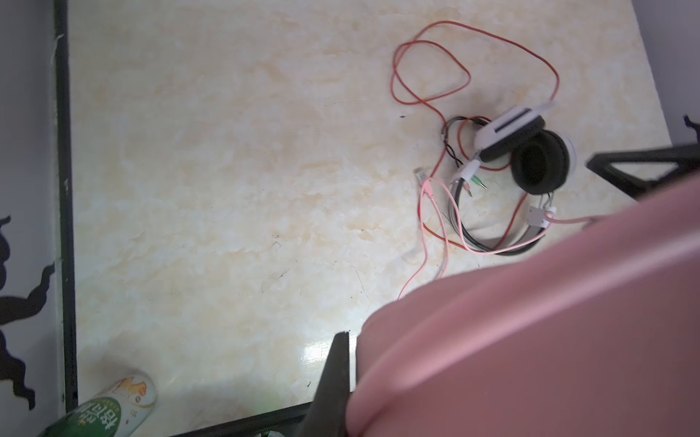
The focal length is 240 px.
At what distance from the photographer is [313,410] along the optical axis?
6.2cm

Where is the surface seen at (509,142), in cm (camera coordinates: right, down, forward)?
(23.4, -9.1, 36.8)

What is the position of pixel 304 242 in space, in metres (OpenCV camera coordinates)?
(-0.080, 0.053, 0.399)

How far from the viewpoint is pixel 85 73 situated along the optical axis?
0.390 metres

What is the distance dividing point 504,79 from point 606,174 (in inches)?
12.69

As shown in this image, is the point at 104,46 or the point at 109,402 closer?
the point at 109,402

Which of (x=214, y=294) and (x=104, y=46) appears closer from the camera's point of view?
(x=214, y=294)

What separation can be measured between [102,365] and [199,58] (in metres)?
0.462

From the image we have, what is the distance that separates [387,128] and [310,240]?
229 millimetres

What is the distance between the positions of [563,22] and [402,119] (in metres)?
0.418

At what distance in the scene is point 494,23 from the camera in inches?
19.37

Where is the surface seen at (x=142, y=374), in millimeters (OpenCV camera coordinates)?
(-304, 224, 352)

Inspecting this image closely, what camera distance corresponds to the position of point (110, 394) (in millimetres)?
300

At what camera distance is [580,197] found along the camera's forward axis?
0.467 meters

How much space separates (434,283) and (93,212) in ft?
1.661

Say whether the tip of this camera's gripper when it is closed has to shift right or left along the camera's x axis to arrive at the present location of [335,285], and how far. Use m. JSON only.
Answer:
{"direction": "left", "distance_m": 0.029}

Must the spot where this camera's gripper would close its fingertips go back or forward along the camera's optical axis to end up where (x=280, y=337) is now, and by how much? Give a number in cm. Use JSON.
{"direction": "forward", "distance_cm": 28.5}

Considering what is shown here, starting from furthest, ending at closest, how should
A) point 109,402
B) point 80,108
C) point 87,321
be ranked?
point 80,108 > point 87,321 > point 109,402

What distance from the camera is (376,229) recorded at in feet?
1.363

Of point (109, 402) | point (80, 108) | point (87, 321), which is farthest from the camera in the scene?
point (80, 108)

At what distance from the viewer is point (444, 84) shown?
18.22 inches

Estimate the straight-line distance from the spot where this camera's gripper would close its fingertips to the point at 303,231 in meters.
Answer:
0.318

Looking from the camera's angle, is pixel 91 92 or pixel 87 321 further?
pixel 91 92

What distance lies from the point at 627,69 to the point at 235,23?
795 millimetres

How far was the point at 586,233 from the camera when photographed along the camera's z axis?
3.04 inches

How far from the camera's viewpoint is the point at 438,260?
1.383ft

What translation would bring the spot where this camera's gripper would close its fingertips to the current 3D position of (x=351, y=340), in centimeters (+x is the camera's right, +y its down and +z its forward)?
(-0.3, 14.7, 29.6)
